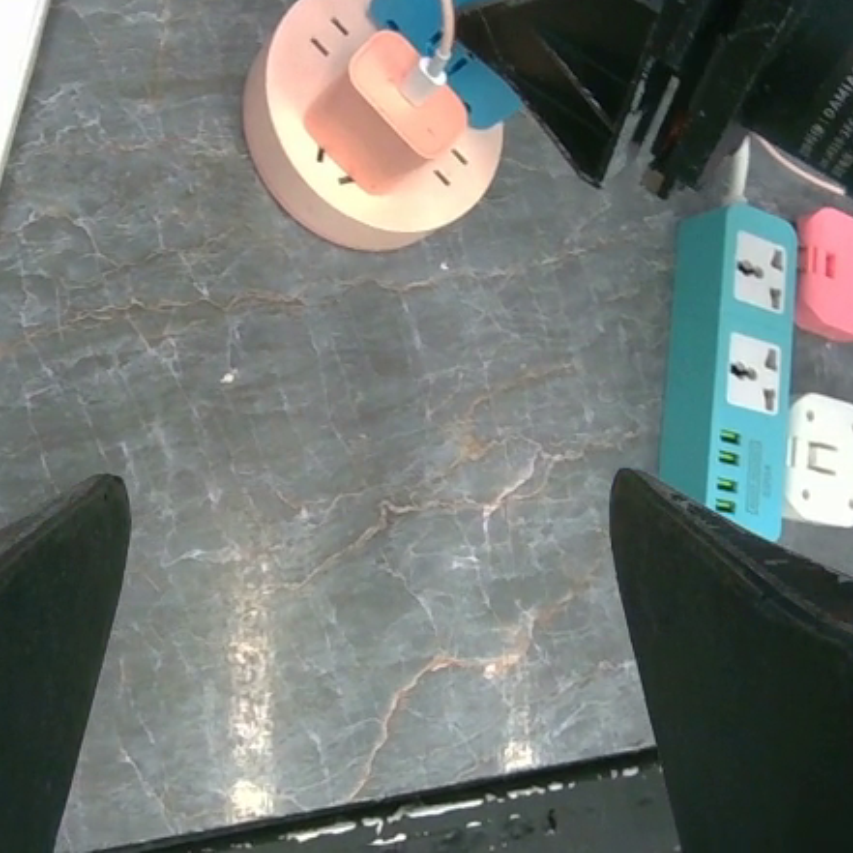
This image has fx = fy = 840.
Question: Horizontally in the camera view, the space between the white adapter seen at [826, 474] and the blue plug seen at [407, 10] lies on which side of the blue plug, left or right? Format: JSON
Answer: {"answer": "right"}

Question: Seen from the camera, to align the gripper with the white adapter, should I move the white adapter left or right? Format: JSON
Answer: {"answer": "left"}

